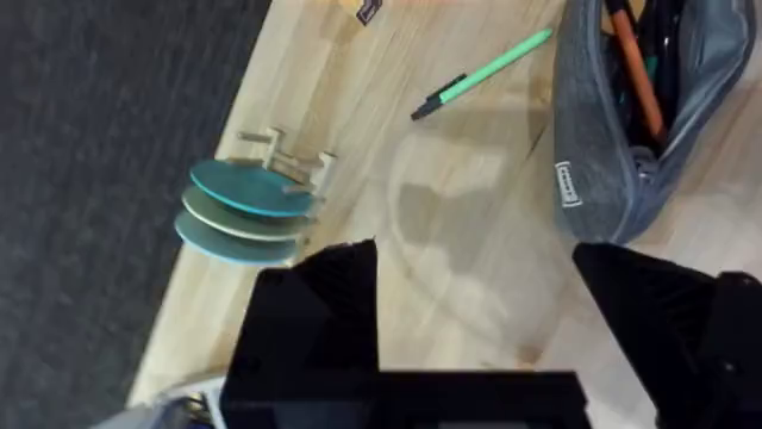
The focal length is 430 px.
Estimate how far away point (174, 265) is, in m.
1.622
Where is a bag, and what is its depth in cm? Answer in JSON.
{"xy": [592, 155], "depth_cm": 32.7}
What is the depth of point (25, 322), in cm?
187.1
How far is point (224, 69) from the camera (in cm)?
149.4
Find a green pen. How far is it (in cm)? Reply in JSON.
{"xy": [481, 74], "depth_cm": 40.5}
